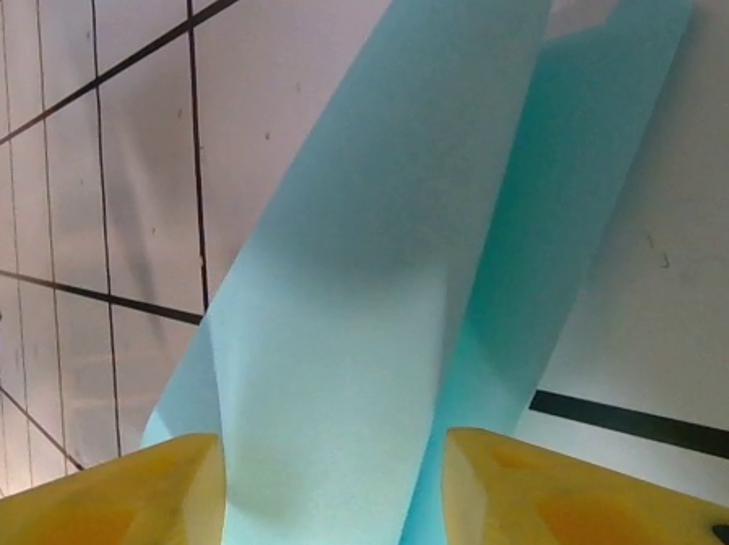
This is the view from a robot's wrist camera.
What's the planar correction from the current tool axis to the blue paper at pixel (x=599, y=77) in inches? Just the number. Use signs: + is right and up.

(2, 2)

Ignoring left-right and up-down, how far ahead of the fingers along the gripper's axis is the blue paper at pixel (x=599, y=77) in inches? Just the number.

1

